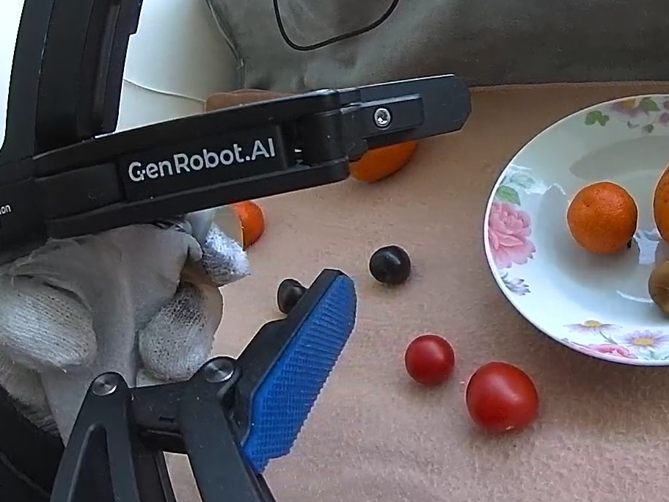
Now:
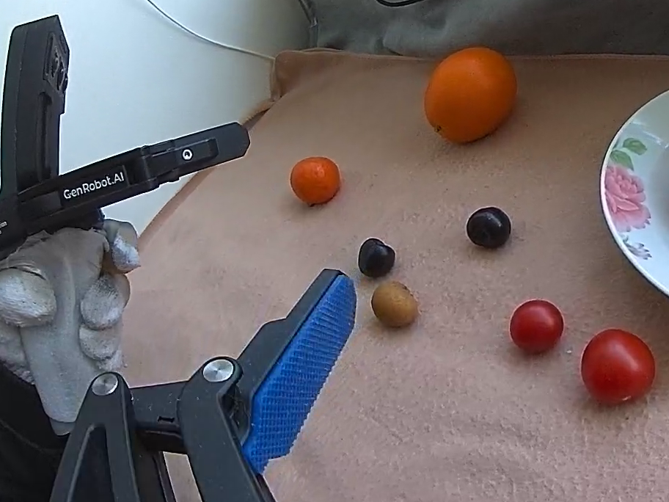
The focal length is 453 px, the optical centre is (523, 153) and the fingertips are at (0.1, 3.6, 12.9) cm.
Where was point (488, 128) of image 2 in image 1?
[393, 167]
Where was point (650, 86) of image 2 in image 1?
[546, 116]
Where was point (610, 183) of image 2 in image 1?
[494, 220]
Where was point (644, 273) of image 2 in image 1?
[519, 309]
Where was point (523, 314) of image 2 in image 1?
[416, 349]
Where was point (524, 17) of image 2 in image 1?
[426, 54]
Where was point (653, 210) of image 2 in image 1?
[538, 244]
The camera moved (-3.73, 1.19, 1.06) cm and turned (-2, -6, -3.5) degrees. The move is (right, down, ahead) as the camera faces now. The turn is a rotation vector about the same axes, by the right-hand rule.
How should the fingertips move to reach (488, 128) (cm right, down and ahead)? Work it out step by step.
In image 1: (393, 167)
Lens distortion: too large to triangulate
Depth by eye ~ 32.8 cm
Right of the camera = (x - centre x) * depth / focal length = (488 - 523) * 32.8 / 453 = -2.5 cm
Down from the camera = (y - centre y) * depth / focal length = (128 - 153) * 32.8 / 453 = -1.8 cm
From the fingertips = (right, down, depth) - fingertips = (-2.5, -1.8, 32.8) - (0.1, 3.6, 12.9) = (-2.6, -5.4, 19.9) cm
Between the fingers? no
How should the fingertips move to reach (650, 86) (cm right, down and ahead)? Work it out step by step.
In image 1: (546, 116)
Lens distortion: too large to triangulate
Depth by eye ~ 32.5 cm
Right of the camera ~ 9.4 cm
Down from the camera ~ -5.0 cm
From the fingertips = (right, down, depth) - fingertips = (9.4, -5.0, 32.5) - (0.1, 3.6, 12.9) = (9.3, -8.6, 19.6) cm
Between the fingers? no
